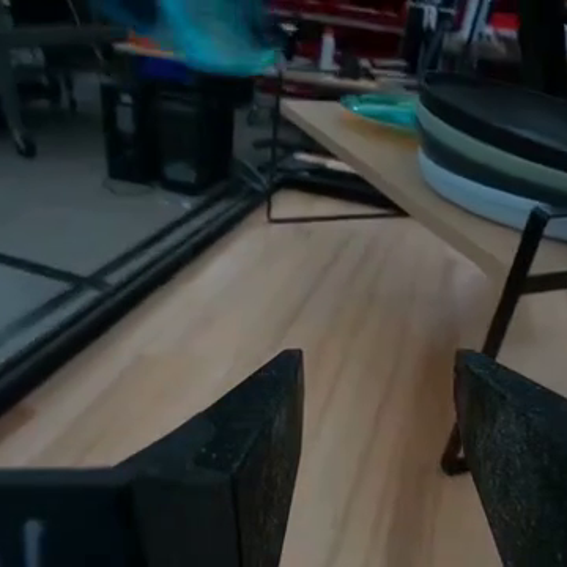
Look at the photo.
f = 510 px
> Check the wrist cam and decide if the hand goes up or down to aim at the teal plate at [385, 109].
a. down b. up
b. up
